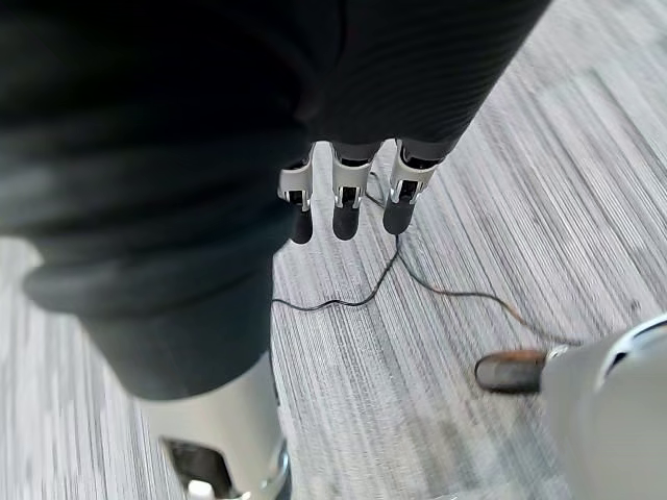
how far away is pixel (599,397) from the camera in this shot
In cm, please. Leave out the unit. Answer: 21.1
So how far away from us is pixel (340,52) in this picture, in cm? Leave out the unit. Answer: 5.7
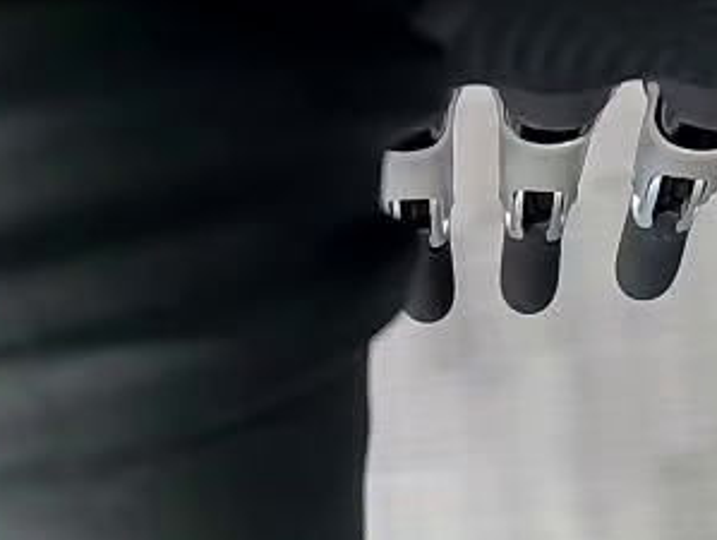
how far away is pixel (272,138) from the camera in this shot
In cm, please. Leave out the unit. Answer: 5.8
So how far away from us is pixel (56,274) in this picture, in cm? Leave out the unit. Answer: 5.4
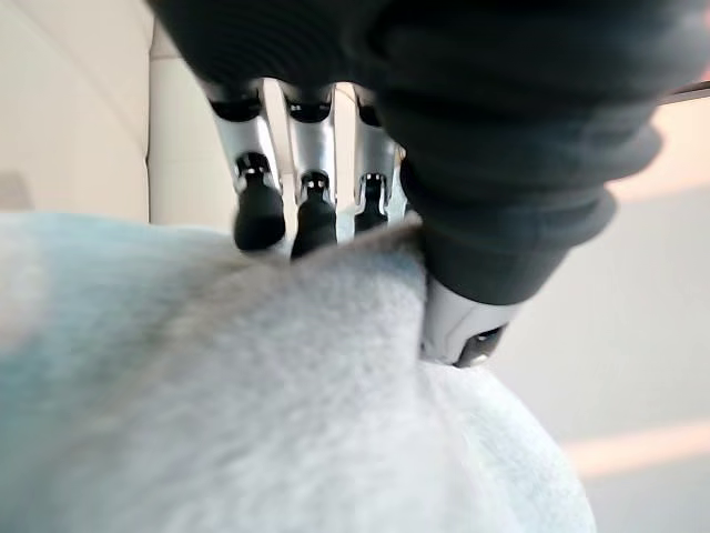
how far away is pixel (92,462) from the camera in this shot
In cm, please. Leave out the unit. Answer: 5.6
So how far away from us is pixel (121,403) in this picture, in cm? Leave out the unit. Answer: 6.6
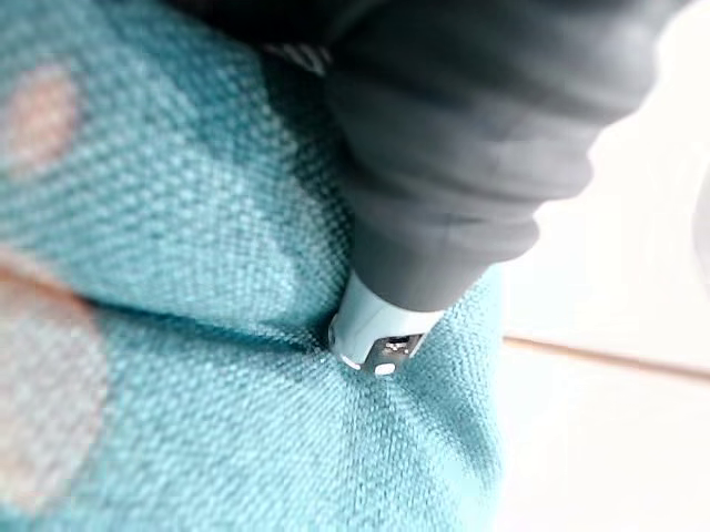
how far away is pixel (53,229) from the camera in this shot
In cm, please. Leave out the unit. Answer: 6.6
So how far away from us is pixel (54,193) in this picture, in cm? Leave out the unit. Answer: 6.4
